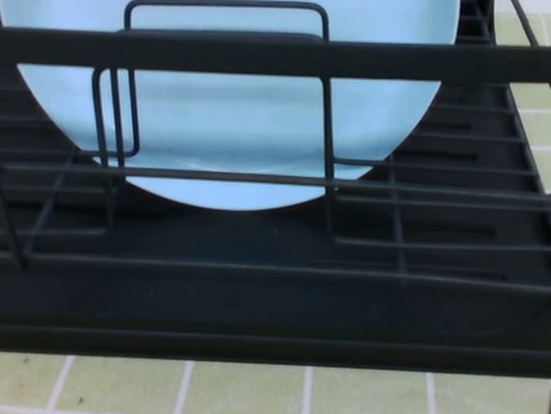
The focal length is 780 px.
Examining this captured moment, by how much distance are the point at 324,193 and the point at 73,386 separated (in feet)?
0.407

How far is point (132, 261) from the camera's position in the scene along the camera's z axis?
306 mm

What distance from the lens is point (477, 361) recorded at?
0.284 meters

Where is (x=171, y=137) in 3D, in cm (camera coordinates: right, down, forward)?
(-4.5, -3.0, 34.0)

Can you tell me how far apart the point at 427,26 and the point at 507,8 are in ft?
0.749

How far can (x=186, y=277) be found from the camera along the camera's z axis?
303mm

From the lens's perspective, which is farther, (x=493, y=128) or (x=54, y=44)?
(x=493, y=128)

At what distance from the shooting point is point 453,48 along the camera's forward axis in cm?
22.3

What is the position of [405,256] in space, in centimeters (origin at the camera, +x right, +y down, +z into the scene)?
(5.2, 2.0, 31.2)

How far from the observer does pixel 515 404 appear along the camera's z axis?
0.909 feet

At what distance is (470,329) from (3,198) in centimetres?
16.6

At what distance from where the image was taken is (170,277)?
30.3cm

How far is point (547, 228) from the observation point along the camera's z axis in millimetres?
323

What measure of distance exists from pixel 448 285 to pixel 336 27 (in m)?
0.114

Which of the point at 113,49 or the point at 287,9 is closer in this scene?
the point at 113,49

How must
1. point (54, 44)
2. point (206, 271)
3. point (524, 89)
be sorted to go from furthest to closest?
point (524, 89) → point (206, 271) → point (54, 44)

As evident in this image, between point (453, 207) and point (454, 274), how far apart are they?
42 mm

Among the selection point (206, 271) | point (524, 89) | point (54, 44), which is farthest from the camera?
point (524, 89)

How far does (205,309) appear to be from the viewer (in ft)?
0.953

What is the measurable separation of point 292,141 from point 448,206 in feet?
0.237

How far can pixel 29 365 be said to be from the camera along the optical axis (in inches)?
11.35

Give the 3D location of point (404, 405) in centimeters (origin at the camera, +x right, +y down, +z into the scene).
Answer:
(4.5, 7.0, 27.6)

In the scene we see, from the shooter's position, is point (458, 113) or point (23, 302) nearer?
point (23, 302)
